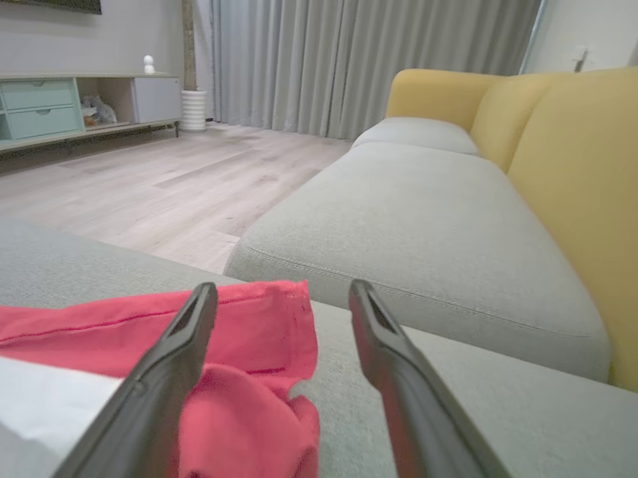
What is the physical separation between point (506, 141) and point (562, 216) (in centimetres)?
74.5

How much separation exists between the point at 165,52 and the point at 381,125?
2170 millimetres

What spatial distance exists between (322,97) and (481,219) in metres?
3.064

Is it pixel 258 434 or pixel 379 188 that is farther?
pixel 379 188

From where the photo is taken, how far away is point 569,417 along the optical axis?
248 millimetres

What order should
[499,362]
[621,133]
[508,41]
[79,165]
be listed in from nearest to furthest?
[499,362] → [621,133] → [79,165] → [508,41]

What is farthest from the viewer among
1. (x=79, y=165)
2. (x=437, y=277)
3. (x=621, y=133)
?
(x=79, y=165)

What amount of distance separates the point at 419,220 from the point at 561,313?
0.792ft

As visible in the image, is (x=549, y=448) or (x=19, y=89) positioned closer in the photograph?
(x=549, y=448)

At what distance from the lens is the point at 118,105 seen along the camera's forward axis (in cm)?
229.6

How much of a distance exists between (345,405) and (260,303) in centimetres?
9.8

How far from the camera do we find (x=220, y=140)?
2882mm

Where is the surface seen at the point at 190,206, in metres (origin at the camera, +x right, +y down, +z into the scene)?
(-0.592, -0.153, 1.468)

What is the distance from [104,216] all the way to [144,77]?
1.520m

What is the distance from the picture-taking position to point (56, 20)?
191.8 cm

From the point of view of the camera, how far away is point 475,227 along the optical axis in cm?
60.9

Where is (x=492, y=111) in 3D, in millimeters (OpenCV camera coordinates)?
(865, -639, 1796)

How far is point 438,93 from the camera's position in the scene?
7.784ft

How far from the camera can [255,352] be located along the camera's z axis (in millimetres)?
179

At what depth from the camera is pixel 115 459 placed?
0.157 ft

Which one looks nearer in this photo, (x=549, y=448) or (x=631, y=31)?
(x=549, y=448)

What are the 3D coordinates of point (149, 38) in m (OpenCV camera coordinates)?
(-1.397, -1.670, 2.656)

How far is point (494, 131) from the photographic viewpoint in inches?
63.61
